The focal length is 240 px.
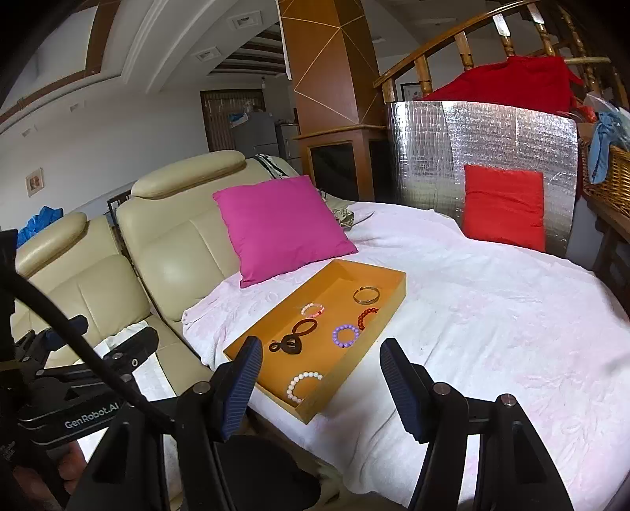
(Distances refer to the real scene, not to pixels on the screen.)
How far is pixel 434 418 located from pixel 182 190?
3.277ft

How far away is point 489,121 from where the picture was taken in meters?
0.717

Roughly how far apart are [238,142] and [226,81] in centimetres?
146.1

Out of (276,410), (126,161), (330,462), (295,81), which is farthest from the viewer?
(126,161)

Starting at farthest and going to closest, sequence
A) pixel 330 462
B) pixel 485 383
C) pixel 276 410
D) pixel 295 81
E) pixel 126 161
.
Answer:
pixel 126 161 > pixel 295 81 > pixel 276 410 > pixel 330 462 > pixel 485 383

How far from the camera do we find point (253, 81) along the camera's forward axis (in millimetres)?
3883

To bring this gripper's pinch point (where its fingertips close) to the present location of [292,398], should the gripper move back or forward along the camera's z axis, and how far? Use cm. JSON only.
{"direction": "forward", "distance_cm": 22.8}

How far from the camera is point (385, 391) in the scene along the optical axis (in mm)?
346

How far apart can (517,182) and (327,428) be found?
3.788 feet

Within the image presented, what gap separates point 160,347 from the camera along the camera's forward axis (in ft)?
1.713

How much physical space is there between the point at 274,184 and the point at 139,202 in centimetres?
53.1

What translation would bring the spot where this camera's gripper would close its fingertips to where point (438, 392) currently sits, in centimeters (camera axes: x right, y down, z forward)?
(4.4, 0.7, -5.4)

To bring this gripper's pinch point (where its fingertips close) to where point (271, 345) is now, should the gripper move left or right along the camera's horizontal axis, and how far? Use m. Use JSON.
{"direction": "left", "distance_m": 0.096}

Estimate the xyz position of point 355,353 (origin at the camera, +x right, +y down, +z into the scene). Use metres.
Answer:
(0.061, 0.129, 0.386)

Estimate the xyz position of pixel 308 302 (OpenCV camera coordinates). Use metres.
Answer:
(-0.025, 0.062, 0.569)

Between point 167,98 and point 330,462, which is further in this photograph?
point 167,98

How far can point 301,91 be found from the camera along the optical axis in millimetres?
1030

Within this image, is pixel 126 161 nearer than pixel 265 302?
No

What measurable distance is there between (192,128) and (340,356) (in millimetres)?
4811

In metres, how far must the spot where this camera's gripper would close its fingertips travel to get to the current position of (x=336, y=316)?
0.392

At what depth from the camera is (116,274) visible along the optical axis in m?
0.647

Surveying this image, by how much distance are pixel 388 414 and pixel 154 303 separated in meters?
0.834

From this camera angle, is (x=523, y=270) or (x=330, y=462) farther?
(x=523, y=270)

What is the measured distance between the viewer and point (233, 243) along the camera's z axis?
73.5 centimetres

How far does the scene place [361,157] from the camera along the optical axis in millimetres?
1046

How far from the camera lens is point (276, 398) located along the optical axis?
31.5cm

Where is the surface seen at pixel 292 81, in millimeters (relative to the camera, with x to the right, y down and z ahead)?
(-145, -1085, 1019)
